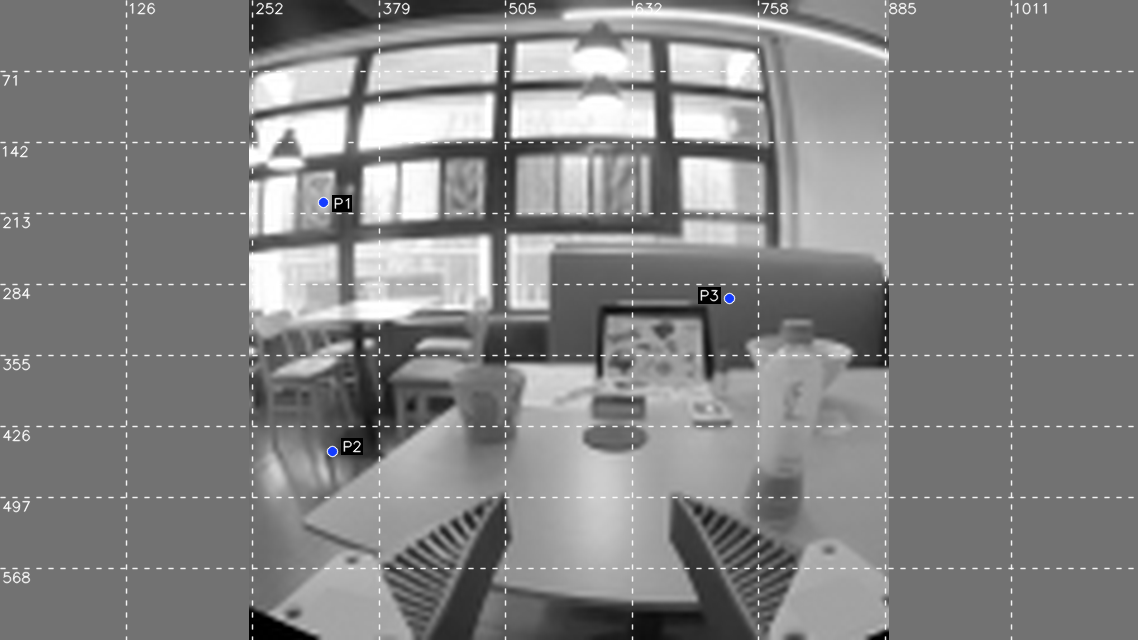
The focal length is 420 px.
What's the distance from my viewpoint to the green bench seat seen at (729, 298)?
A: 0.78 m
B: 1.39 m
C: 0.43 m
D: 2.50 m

B: 1.39 m

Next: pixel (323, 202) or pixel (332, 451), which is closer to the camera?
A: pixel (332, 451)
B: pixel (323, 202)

A: pixel (332, 451)

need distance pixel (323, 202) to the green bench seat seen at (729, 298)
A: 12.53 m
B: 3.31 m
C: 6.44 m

B: 3.31 m

